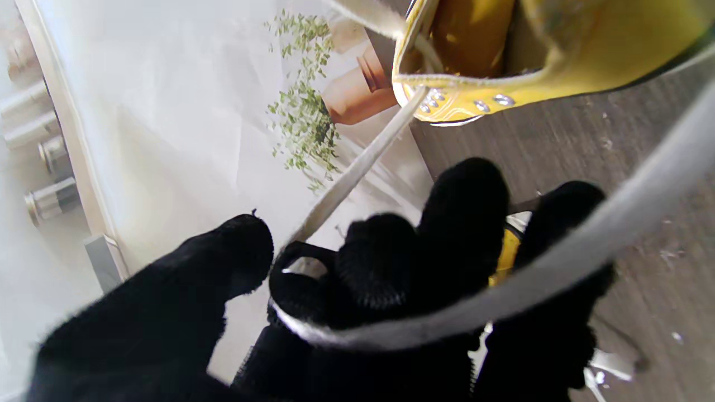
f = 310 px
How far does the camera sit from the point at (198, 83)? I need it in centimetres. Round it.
54cm

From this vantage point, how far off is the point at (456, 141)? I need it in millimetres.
266mm

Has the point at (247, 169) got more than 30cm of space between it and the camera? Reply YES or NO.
YES

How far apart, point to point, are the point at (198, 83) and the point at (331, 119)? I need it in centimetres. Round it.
25cm

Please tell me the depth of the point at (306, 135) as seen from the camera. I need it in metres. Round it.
0.51m

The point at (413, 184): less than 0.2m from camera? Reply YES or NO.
NO

